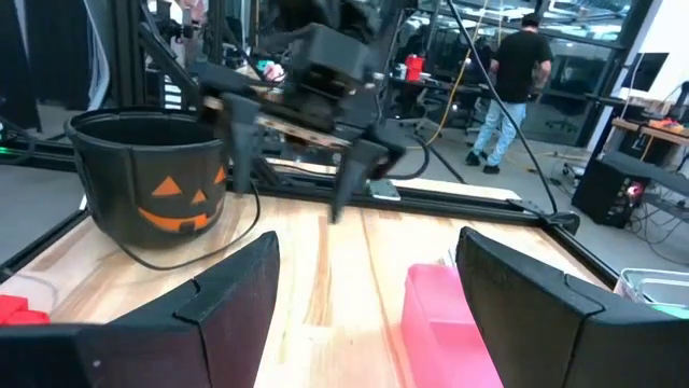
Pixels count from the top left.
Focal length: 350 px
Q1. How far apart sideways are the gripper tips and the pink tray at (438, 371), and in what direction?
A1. right: 59 mm

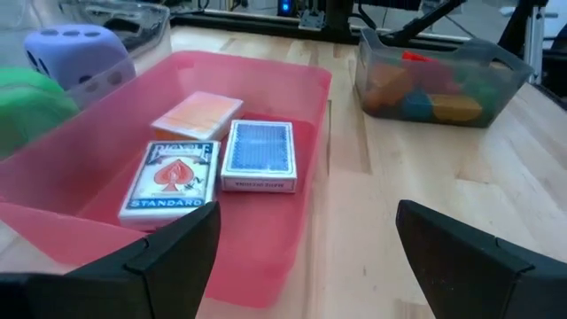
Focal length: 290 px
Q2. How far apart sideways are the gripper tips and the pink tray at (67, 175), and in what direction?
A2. left: 173 mm

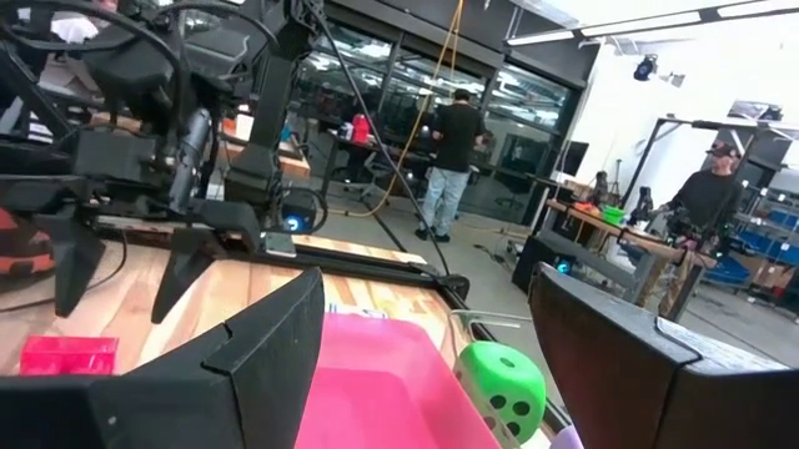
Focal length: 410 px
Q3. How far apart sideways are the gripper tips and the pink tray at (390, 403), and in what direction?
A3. left: 19 mm

